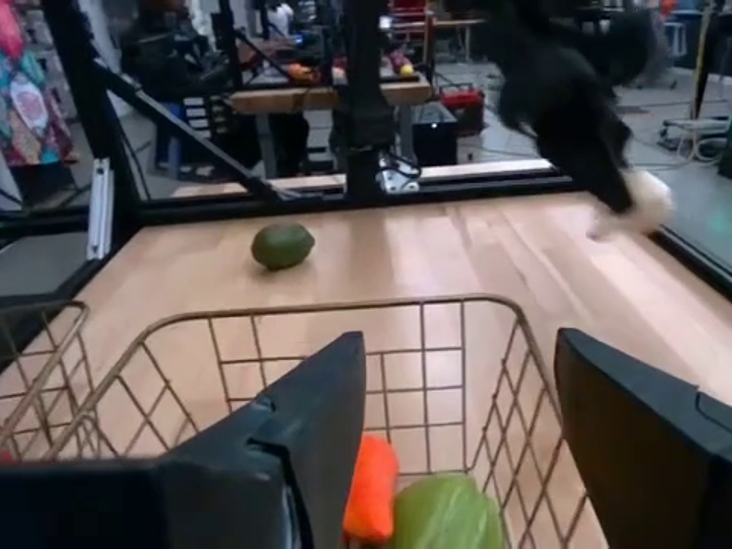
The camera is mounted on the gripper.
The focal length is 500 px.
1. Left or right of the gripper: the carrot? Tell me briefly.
Going by the photo, left.
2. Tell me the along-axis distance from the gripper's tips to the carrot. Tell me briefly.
Approximately 8.3 cm.
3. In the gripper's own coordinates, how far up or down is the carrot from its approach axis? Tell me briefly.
Estimate: 13.3 cm down.
